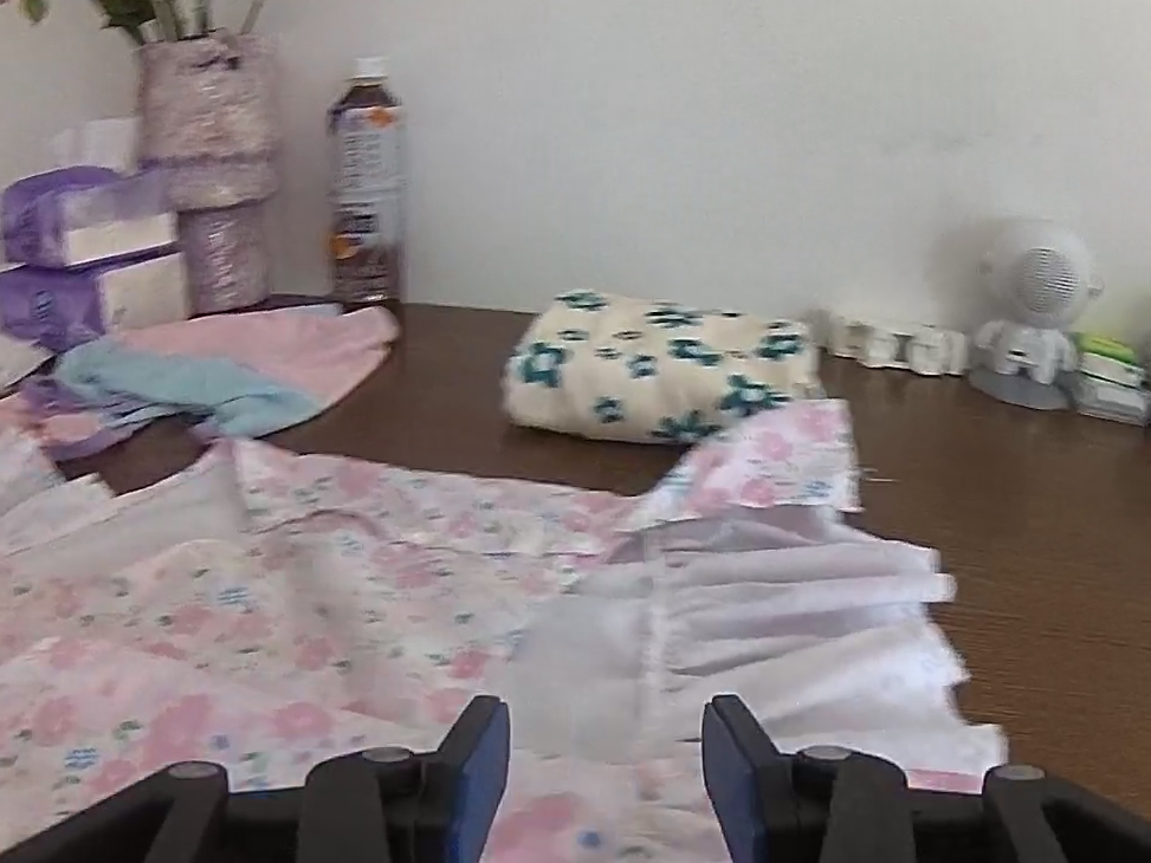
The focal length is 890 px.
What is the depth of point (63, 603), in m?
0.302
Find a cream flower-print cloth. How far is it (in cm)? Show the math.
Pixel: (605, 365)
Edges: (515, 353), (811, 395)
Span in the image = √((811 - 515)² + (395 - 353)²) = 299 px
Real span ≈ 15.7 cm
Distance = focal length × real span / span in the image = 890 × 15.7 / 299 = 46.7 cm
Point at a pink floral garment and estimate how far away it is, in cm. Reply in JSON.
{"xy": [6, 686], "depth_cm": 25.5}
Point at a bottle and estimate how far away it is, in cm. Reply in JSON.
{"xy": [368, 121], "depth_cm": 62.9}
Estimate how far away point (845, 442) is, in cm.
37.7
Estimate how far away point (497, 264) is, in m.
0.722
